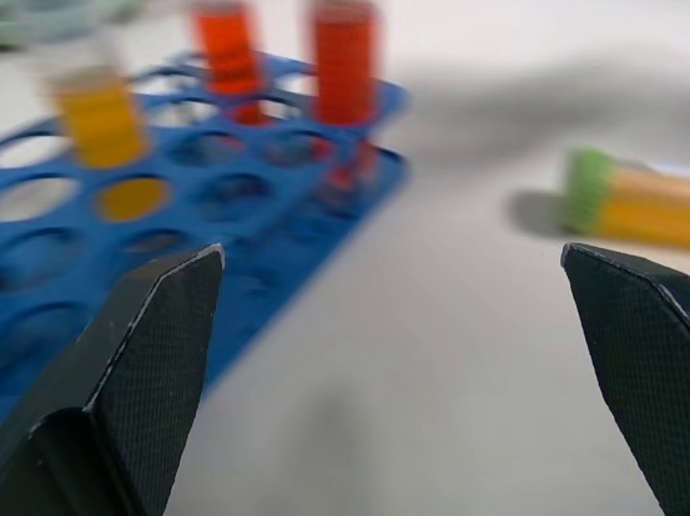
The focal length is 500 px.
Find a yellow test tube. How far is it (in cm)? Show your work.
Pixel: (654, 203)
Opposite edges: (652, 242), (663, 164)
Span in the image = sqrt((663 - 652)^2 + (242 - 164)^2) = 79 px
Physical span ≈ 3.2 cm
Distance = focal length * physical span / span in the image = 500 * 3.2 / 79 = 20.3 cm
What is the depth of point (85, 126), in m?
0.17
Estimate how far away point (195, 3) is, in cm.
20.4
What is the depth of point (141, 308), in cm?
6.7
